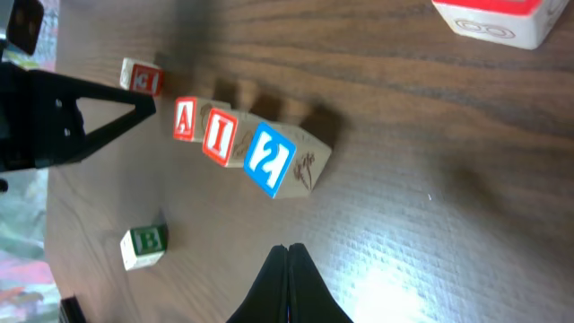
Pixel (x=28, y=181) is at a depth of 91.1 centimeters.
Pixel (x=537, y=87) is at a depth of 10.0 centimeters.
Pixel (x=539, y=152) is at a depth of 10.0 centimeters.
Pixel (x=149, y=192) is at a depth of 31.8 centimeters.
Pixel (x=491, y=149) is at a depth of 10.9 centimeters.
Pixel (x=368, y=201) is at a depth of 14.3 centimeters.
